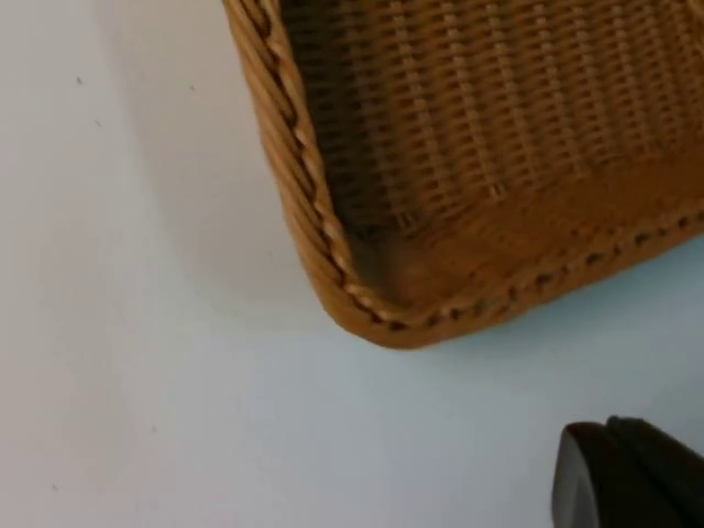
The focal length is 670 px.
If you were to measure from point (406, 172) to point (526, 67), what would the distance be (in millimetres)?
80

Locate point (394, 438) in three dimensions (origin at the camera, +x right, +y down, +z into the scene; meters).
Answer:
(0.016, 0.068, 0.283)

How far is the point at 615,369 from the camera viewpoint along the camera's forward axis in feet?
1.116

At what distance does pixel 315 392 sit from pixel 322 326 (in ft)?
0.087

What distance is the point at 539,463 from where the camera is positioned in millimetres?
316

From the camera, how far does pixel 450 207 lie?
0.288 meters

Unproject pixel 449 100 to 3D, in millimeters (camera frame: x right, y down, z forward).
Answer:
(40, -75, 290)

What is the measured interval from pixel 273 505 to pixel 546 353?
0.146 meters

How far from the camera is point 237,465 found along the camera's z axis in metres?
0.253

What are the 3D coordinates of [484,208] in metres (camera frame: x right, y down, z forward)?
(0.056, -0.029, 0.292)

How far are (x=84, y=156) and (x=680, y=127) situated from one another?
28.1 cm

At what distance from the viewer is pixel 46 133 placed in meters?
0.228

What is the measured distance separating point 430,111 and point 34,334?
17.5cm

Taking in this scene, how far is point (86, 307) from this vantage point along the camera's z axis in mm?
233

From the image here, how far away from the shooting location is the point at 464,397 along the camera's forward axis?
30.0cm

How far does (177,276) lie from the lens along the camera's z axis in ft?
0.805

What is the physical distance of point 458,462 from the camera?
29.6cm
